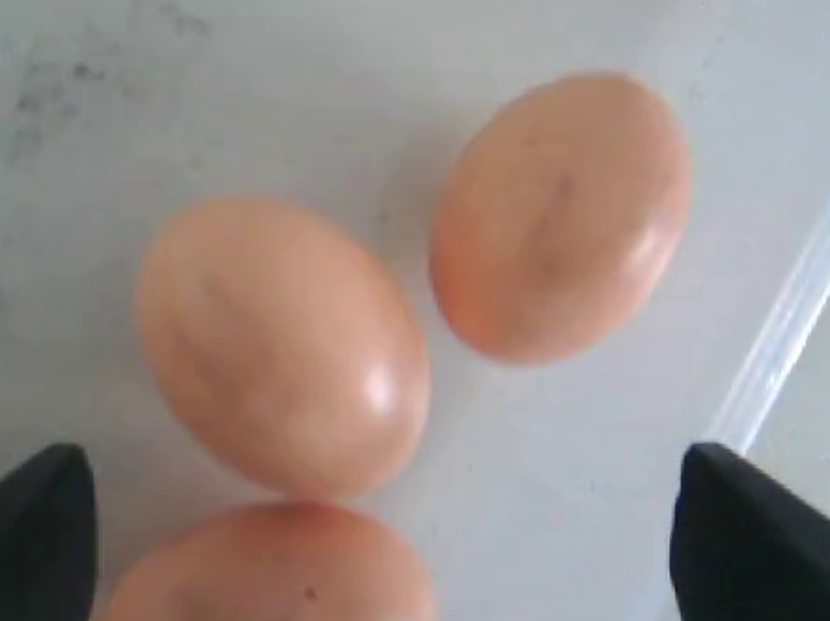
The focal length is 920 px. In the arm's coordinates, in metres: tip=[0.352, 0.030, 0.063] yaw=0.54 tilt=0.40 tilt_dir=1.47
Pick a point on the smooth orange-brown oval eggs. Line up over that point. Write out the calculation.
Smooth orange-brown oval eggs: at (284, 340)
Going straight down, the gripper lands at: (353, 455)
Offset right in the image ≈ -0.012 m
Offset up in the image ≈ 0.019 m
Image right, in the arm's axes = (cos(yaw), sin(yaw)) = (cos(0.54), sin(0.54)) = (0.858, 0.514)
Image up, in the arm's axes = (-sin(yaw), cos(yaw)) = (-0.514, 0.858)
Move = offset right × image right + offset up × image up = -0.012 × (0.858, 0.514) + 0.019 × (-0.514, 0.858) = (-0.020, 0.010) m
Goal = tip + move = (0.352, 0.030) + (-0.020, 0.010) = (0.332, 0.040) m
Distance to move = √((-0.020)² + 0.010²) = 0.022 m
Lined up before the move (within 0.02 m)? 0.022 ≥ 0.02, so no
